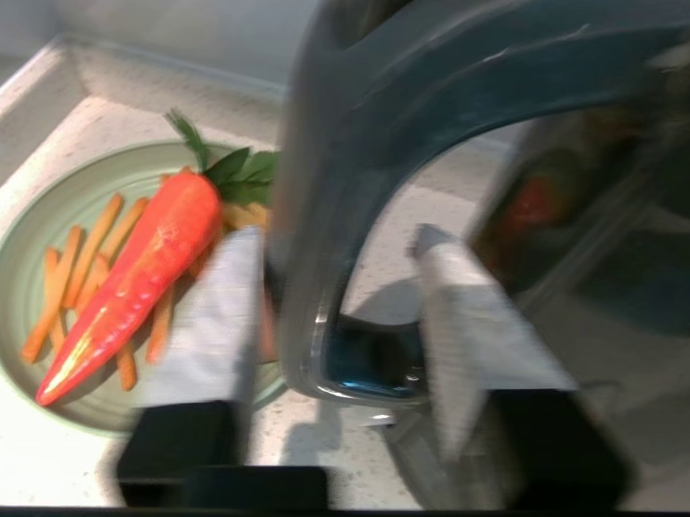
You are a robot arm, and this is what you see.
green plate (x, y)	[18, 288]
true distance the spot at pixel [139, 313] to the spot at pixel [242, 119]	0.179 m
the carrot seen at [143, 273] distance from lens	0.249 m
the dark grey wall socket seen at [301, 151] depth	not in frame
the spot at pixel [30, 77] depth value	0.328 m
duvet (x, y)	no duvet in view
